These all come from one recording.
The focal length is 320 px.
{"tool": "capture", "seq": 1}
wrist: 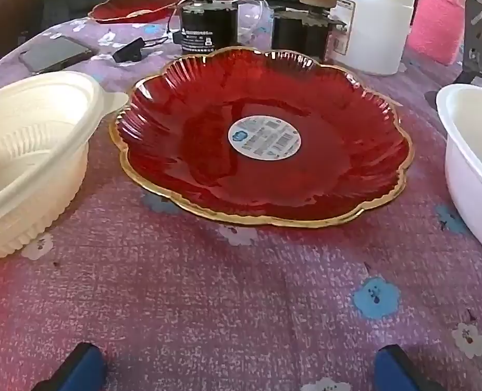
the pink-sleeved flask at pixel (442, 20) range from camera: 0.334 m
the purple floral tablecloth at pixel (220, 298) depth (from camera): 0.121 m
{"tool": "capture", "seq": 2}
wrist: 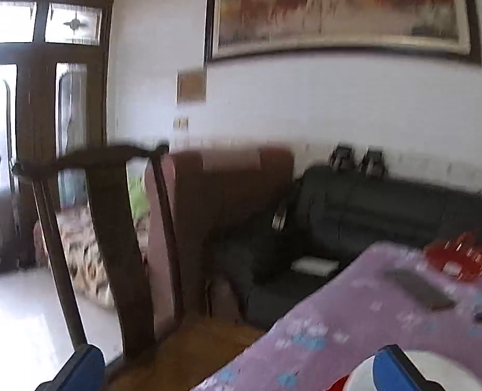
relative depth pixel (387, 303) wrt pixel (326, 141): -1.445 m
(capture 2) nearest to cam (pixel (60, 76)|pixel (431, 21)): pixel (431, 21)
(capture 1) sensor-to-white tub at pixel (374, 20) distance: 0.258 m
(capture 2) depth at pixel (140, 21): 2.714 m
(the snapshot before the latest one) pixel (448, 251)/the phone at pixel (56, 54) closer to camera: pixel (448, 251)
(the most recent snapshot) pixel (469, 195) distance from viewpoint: 1.343 m
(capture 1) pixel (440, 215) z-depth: 0.159 m
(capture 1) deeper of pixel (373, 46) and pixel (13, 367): pixel (373, 46)
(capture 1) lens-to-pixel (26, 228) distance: 0.129 m
